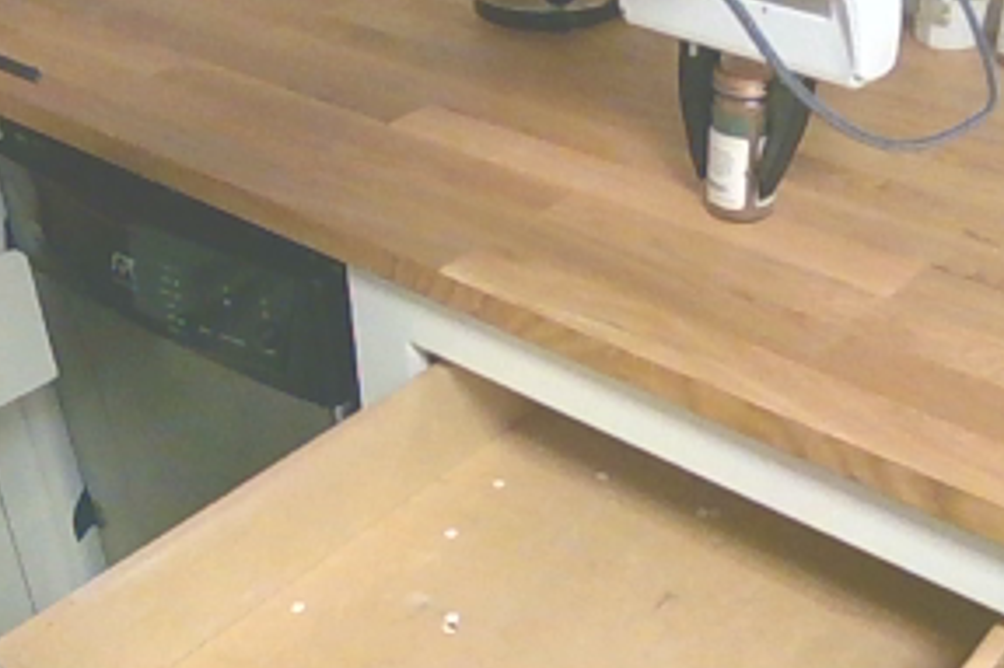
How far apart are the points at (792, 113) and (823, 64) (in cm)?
4.8
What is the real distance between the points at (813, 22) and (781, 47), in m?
0.029
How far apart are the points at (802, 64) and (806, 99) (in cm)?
3.7
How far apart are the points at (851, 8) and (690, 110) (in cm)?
16.0
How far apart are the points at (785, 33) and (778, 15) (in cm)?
1.1
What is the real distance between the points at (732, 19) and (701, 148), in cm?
10.4
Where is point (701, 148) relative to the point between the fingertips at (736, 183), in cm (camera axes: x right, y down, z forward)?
-2.4, -2.4, 0.3
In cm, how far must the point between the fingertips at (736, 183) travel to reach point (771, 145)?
5.4
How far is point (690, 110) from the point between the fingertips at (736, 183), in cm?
5.9
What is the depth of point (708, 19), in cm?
87.6
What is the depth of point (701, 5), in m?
0.876
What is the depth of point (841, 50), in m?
0.813
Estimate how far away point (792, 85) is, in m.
0.857
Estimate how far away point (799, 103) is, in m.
0.866
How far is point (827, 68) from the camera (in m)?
0.825
